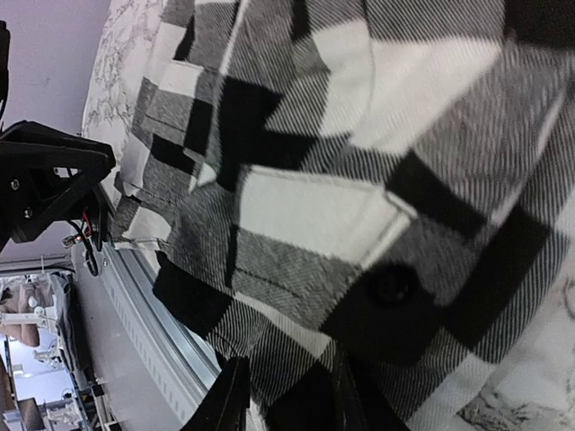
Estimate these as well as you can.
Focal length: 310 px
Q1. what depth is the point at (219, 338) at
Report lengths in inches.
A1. About 4.3 in

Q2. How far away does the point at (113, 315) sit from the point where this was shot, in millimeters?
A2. About 343 mm

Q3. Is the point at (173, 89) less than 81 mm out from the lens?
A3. No

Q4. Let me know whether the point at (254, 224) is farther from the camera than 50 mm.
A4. Yes

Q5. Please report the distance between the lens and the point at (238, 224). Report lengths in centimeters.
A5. About 10.1 cm

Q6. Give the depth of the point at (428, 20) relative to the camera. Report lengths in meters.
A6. About 0.065 m

